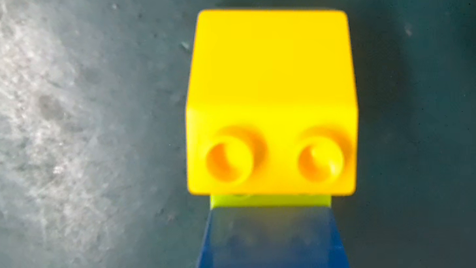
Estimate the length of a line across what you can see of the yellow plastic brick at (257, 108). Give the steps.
Real size ≈ 3.6 cm
Edges: (186, 108), (358, 108)
Size in pixels = 358 − 186 = 172 px
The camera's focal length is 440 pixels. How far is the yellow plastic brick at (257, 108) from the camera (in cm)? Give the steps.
Distance = focal length × real size ÷ size in pixels = 440 × 3.6 ÷ 172 = 9.2 cm
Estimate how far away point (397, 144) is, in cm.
12.9
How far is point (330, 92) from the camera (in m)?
0.094
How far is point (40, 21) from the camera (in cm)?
11.6
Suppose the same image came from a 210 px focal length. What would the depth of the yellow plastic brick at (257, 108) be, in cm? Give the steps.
Distance = focal length × real size ÷ size in pixels = 210 × 3.6 ÷ 172 = 4.4 cm
